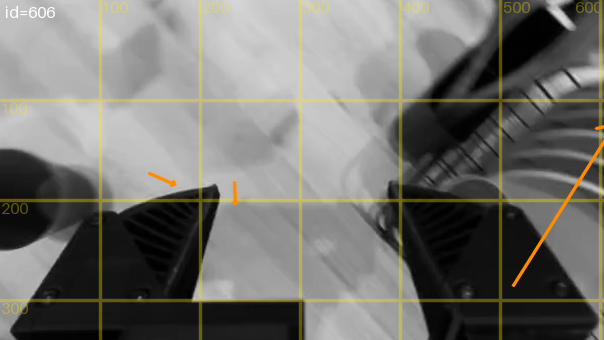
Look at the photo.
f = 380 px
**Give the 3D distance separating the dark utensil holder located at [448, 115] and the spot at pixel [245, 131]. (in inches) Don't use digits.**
Eight inches.

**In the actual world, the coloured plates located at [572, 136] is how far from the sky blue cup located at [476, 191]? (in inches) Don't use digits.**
Four inches.

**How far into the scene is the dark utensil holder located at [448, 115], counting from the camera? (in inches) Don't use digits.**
Fourteen inches.

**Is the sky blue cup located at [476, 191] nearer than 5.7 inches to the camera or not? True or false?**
False.

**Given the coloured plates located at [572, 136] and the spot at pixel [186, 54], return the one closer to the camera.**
The coloured plates located at [572, 136].

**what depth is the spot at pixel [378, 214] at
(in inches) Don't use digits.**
Seventeen inches.

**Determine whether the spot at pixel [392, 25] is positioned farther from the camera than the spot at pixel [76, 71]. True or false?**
True.

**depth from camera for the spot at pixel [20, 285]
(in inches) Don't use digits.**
Fourteen inches.

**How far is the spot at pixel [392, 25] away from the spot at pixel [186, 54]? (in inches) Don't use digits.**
Ten inches.

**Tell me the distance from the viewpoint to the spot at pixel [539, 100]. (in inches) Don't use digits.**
Eighteen inches.

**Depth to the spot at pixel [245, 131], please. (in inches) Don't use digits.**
Sixteen inches.

